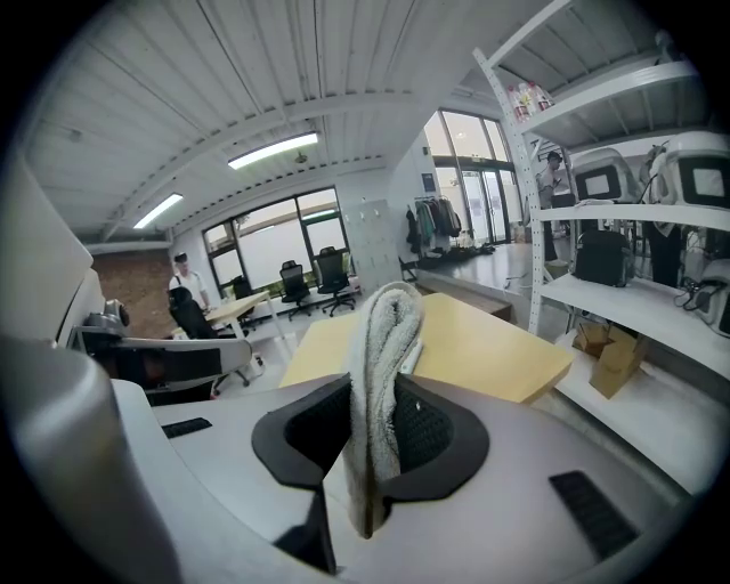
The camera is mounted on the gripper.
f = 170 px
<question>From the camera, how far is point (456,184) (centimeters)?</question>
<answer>about 386.5cm</answer>
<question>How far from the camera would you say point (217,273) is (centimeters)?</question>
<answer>about 335.5cm</answer>
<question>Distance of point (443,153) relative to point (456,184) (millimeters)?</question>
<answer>about 907mm</answer>
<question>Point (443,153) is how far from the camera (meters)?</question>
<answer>about 3.636m</answer>
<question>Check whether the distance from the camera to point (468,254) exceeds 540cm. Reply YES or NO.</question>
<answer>NO</answer>
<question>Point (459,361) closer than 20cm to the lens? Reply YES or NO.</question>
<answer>NO</answer>
